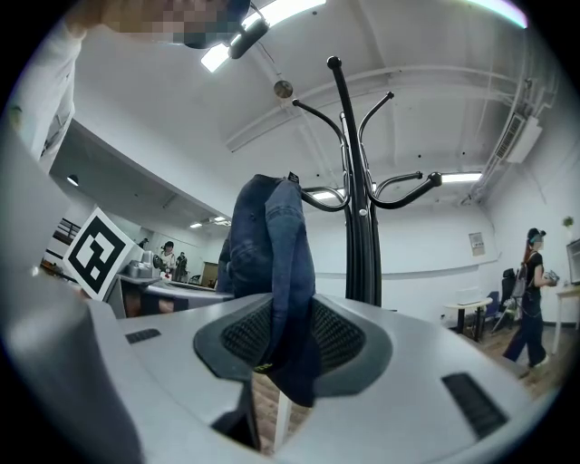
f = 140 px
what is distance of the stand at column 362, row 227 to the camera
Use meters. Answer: 0.19
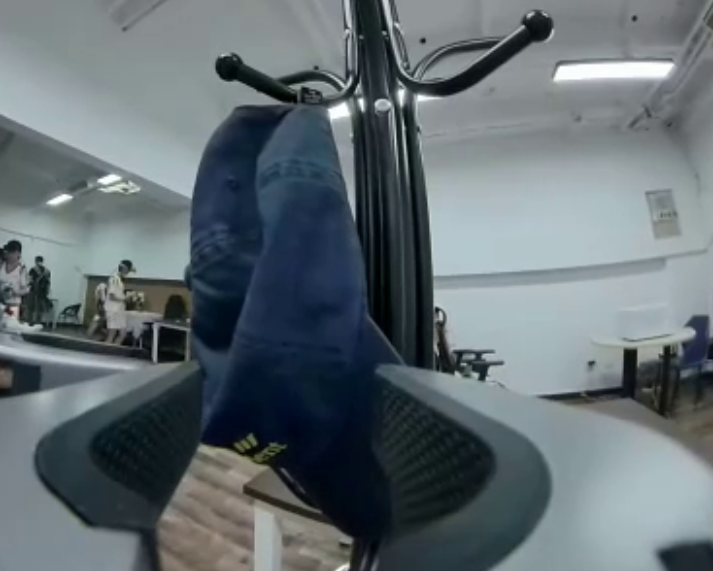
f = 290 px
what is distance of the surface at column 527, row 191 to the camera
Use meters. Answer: 3.06
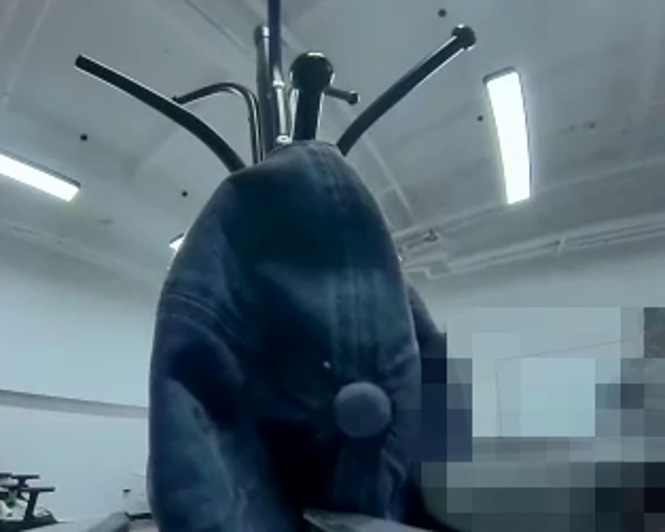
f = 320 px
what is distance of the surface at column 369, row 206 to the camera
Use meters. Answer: 0.12
